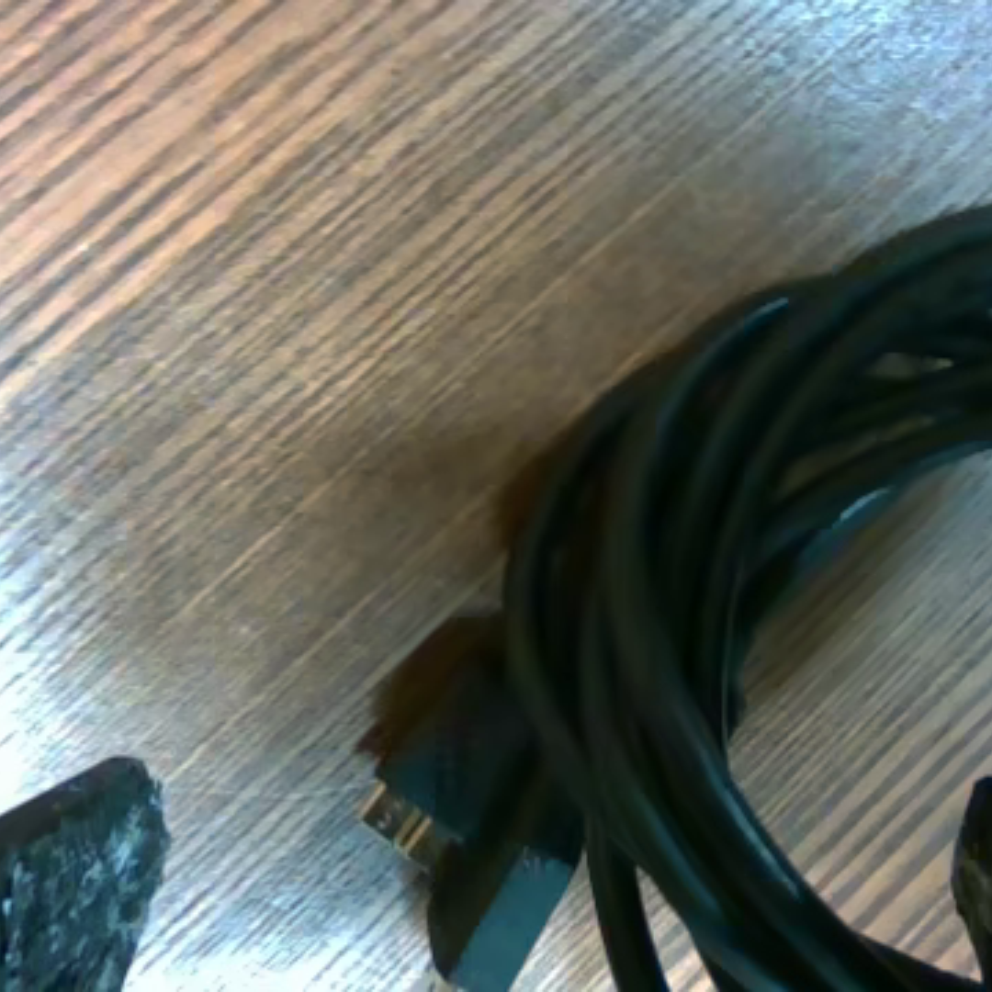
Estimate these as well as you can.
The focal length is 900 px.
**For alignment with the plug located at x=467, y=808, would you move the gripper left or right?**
Left.

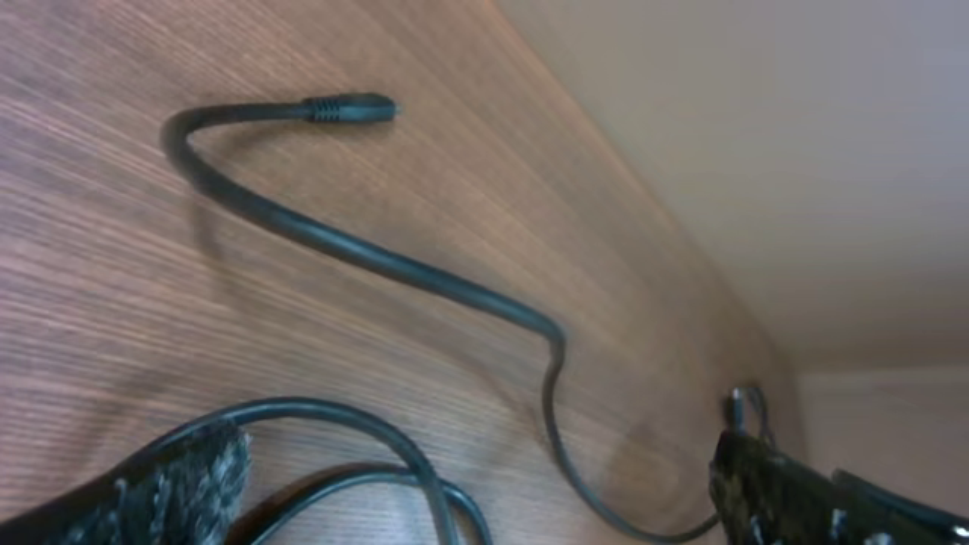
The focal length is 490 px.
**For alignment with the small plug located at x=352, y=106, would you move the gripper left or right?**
Left.

